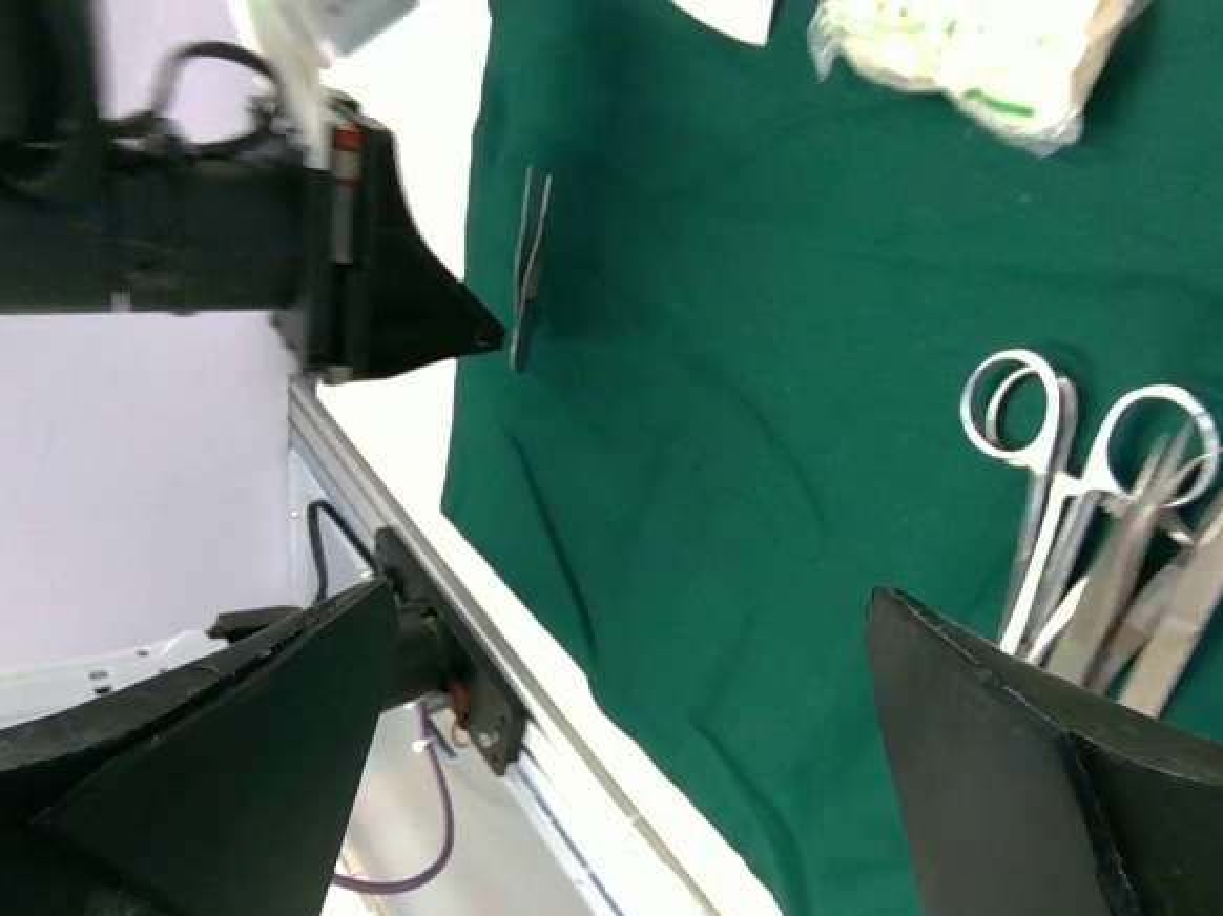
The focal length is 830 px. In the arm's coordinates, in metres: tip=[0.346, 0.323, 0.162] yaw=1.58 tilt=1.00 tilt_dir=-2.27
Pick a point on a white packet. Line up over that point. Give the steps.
White packet: pixel (1020, 64)
Spot straight below the gripper: (1019, 472)
Error right in the image ≈ -0.001 m
Error up in the image ≈ 0.104 m
Image right, in the arm's axes = (cos(yaw), sin(yaw)) = (cos(1.58), sin(1.58)) = (-0.009, 1.000)
Image up, in the arm's axes = (-sin(yaw), cos(yaw)) = (-1.000, -0.009)
Move = error right × image right + error up × image up = -0.001 × (-0.009, 1.000) + 0.104 × (-1.000, -0.009) = (-0.104, -0.002) m
Target = tip + move = (0.346, 0.323) + (-0.104, -0.002) = (0.242, 0.321) m
Length of the move = √((-0.104)² + (-0.002)²) = 0.104 m
Lined up before moving (within 0.02 m)? 0.104 ≥ 0.02, so no
